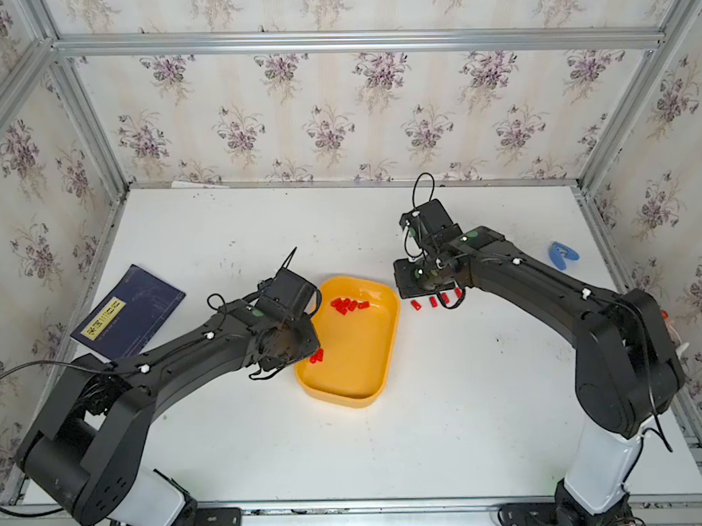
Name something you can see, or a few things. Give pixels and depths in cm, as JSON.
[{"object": "pink pen cup", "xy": [672, 332], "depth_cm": 85.1}]
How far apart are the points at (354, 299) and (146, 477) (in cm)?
53.7
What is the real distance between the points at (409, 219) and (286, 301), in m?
0.229
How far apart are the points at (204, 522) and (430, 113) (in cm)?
91.5
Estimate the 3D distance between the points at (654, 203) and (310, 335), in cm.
79.6
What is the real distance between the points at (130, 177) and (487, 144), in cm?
89.5
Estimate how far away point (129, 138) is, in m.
1.155
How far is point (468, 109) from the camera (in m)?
1.121
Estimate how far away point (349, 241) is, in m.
1.117
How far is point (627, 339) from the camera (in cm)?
54.9
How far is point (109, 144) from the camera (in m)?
1.158
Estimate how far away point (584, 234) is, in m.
1.145
